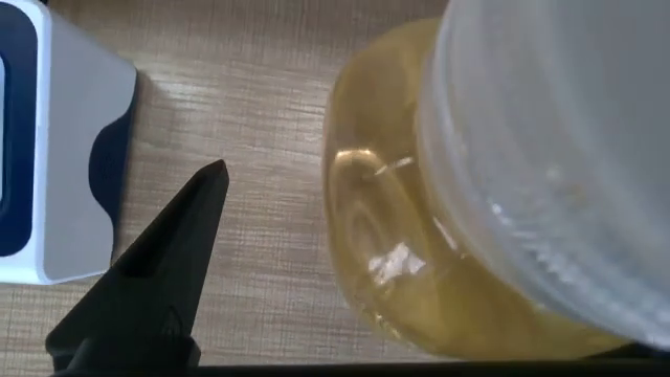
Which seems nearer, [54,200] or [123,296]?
[123,296]

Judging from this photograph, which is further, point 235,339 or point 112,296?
point 235,339

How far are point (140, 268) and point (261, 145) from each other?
4.92 inches

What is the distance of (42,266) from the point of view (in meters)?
0.124

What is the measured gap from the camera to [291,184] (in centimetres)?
19.4

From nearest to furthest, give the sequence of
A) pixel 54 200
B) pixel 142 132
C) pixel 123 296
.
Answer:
pixel 123 296 → pixel 54 200 → pixel 142 132

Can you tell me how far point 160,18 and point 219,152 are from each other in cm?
8.1

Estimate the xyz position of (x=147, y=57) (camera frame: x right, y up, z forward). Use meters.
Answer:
(-0.102, 0.072, 0.186)

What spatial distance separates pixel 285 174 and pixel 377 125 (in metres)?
0.058

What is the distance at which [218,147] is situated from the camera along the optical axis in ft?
0.622

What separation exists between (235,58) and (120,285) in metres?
0.154

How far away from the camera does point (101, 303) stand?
6.7cm

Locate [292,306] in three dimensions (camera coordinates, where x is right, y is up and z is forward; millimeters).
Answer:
(-23, -66, 191)

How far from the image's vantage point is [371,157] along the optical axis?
0.176 metres

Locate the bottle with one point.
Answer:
[419, 241]

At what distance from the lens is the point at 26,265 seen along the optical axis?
0.400 feet

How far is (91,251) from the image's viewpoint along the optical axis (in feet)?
0.494

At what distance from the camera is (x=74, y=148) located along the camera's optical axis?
0.132 metres
